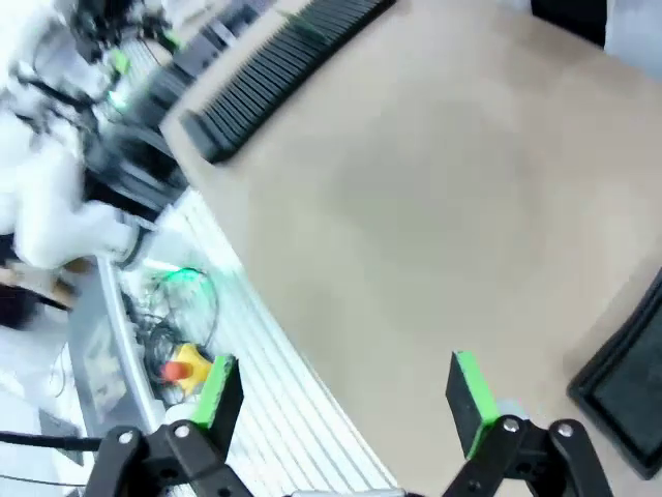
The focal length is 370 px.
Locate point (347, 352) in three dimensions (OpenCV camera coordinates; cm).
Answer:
(1.7, 11.3, 42.8)

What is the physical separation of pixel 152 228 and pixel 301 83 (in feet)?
1.506

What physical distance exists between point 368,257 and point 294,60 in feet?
1.358

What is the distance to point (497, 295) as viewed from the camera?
1.192ft

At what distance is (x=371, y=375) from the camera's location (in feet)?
1.329

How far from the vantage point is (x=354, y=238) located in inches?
18.45

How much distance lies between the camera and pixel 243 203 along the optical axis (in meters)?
0.587

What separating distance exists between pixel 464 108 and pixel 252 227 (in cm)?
35.3

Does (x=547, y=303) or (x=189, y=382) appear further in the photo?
(x=189, y=382)

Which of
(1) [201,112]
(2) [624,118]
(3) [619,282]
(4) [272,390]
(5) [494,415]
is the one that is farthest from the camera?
(1) [201,112]

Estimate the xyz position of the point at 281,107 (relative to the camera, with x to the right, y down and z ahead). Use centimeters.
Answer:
(-8.9, -26.1, 61.4)

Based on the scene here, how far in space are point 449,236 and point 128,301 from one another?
0.854 metres

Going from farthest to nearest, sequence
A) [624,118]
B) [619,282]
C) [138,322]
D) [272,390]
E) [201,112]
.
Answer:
[138,322]
[201,112]
[272,390]
[624,118]
[619,282]

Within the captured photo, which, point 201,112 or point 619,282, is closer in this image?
point 619,282

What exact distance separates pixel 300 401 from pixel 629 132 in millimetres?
634

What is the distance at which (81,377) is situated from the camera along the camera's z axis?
876 millimetres

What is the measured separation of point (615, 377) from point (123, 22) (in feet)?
2.351

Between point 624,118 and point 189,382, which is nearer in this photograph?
point 624,118

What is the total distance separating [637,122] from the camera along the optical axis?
1.052 feet

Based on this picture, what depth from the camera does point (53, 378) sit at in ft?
3.314

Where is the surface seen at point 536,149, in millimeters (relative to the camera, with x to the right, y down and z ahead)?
(241, -126, 382)

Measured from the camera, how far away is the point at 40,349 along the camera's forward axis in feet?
6.902

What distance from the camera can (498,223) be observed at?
384 mm
